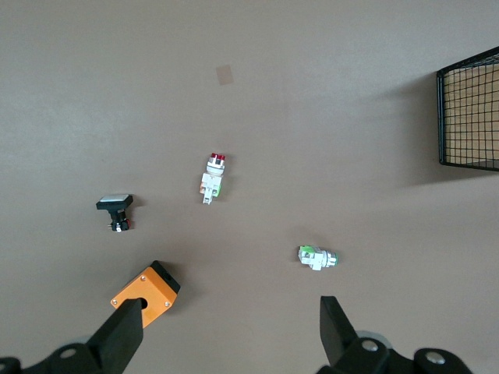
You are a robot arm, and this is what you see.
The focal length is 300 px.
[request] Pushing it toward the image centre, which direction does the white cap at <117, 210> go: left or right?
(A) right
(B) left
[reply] A
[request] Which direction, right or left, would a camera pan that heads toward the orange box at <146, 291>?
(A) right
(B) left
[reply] B
